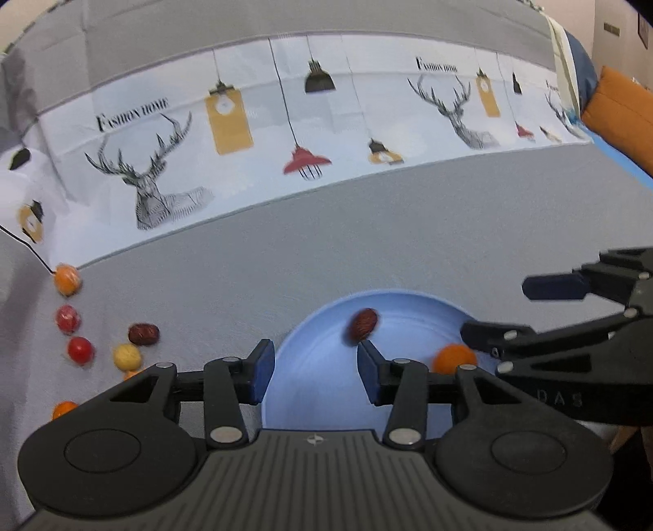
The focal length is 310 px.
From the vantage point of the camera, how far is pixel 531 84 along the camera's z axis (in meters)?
0.630

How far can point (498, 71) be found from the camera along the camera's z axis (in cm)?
57.6

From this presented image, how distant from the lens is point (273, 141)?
46.2 cm

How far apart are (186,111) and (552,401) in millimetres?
549

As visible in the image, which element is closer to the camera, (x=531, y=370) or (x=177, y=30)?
(x=531, y=370)

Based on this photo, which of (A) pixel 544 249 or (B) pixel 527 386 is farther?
(A) pixel 544 249

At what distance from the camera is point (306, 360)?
23.9 cm

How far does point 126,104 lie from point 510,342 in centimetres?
56.8

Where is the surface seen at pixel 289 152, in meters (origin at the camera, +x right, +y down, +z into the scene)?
(-0.047, -0.194, 0.467)

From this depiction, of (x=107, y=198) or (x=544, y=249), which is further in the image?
(x=107, y=198)

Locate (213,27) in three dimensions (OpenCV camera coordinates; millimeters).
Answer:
(-177, -413, 365)

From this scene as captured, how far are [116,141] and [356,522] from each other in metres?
0.550

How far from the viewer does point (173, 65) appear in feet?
1.226

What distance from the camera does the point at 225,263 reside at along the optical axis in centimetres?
33.4

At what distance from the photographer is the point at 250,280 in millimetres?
316

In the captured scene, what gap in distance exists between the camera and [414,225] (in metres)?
0.368

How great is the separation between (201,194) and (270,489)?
17.45 inches

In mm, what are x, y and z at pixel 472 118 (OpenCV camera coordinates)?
(356, -354, 572)

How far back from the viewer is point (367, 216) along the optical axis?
15.07 inches

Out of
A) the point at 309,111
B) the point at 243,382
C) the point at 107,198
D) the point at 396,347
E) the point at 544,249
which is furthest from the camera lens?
the point at 309,111

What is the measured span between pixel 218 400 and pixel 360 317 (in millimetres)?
191

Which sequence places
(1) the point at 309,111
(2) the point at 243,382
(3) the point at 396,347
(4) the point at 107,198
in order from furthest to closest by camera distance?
(1) the point at 309,111, (4) the point at 107,198, (3) the point at 396,347, (2) the point at 243,382

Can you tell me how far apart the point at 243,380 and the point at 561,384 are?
0.377ft
